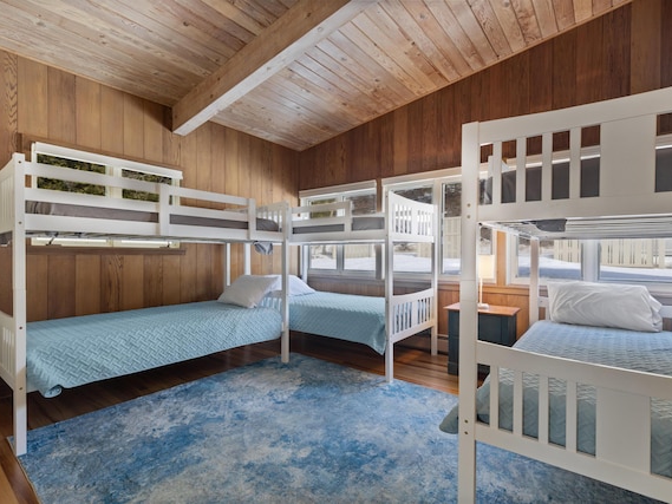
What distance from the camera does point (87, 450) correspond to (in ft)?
6.23

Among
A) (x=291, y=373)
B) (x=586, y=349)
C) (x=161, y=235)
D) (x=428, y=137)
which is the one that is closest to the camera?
(x=586, y=349)

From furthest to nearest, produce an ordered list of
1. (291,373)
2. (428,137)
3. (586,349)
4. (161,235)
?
(428,137) > (291,373) > (161,235) > (586,349)

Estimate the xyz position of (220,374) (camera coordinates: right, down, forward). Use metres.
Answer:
(-0.98, 1.04, 3.03)

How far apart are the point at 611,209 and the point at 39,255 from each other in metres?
3.68

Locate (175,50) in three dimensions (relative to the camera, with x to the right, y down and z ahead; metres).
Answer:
(-1.25, -1.58, 2.78)

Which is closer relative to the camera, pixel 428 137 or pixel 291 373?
pixel 291 373

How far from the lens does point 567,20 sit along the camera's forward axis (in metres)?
2.89

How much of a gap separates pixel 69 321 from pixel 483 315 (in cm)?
330

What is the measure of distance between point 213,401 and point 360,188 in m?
2.86

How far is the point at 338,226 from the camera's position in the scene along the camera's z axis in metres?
3.27

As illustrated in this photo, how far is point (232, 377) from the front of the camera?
9.71 feet

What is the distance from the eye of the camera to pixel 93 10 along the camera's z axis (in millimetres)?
2322

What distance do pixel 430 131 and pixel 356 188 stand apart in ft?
3.60

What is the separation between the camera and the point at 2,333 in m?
2.14

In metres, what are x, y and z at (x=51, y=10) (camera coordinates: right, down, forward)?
(-1.83, -1.56, 2.30)

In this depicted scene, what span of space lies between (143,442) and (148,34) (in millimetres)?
2727

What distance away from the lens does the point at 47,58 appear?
9.10ft

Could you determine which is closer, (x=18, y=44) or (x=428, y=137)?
(x=18, y=44)

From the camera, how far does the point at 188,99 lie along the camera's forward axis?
11.1 feet

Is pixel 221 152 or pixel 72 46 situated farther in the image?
pixel 221 152

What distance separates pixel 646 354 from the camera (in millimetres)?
1808

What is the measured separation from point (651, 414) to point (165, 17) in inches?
130
